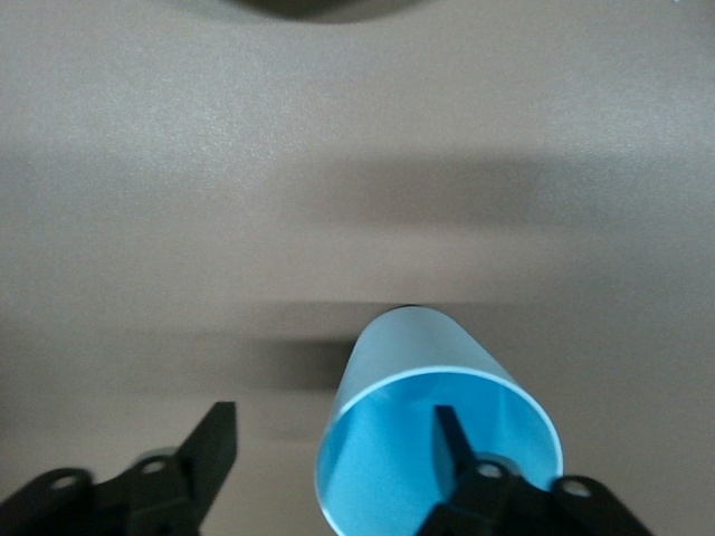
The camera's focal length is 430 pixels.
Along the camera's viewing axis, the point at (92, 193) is 7.6 inches out.
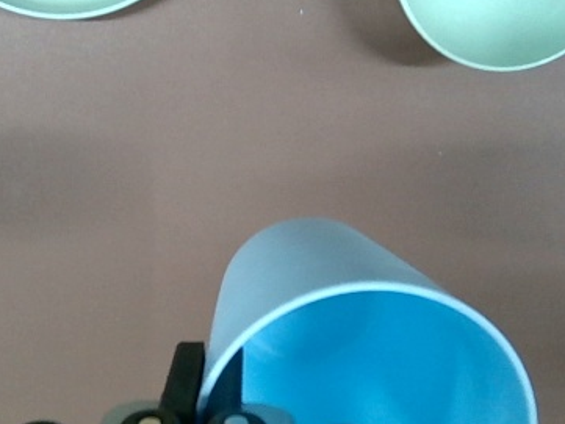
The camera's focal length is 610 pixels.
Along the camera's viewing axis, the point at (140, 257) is 17.0 inches out.
